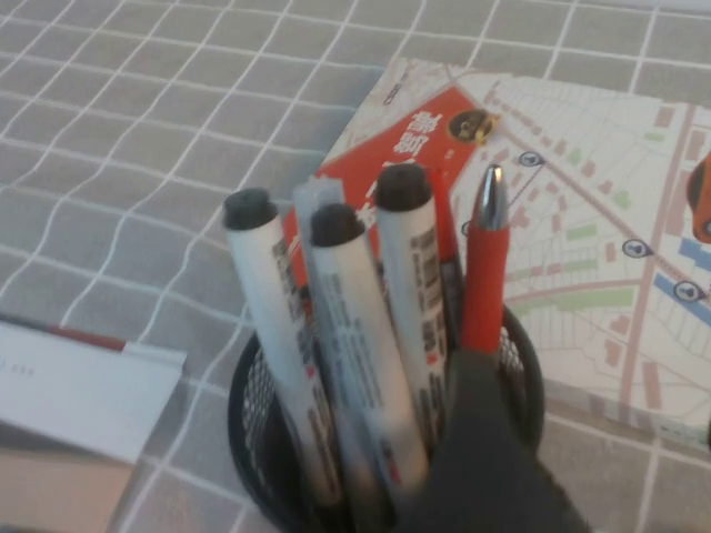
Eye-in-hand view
### Is pixel (40,491) more in the foreground than the red pen located at (483,278)? Answer in JSON.
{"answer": false}

### How far is pixel (550,230) from me, looking through this camera? I need it in centimeters. Answer in JSON.
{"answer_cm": 32.0}

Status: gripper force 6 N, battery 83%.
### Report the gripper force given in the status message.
The gripper force is 6 N.

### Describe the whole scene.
A dark mesh holder with white markers and red pens stands on a grey surface with a pale grid pattern. Behind it lies a printed map-like sheet or board with a red panel, and part of a white item shows at the left. A dark, blurry shape is close to the camera at the bottom.

### What's the camera depth reading for pixel (501,304)? I need it in centimeters. Answer in JSON.
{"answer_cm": 19.6}

### I'm trying to tell which is farther from the camera, pixel (290,53) or pixel (93,393). Answer in JSON.
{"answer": "pixel (290,53)"}

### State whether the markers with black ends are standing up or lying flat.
Standing up, leaning slightly

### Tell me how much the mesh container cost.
I can't tell what the mesh container cost from a photo.

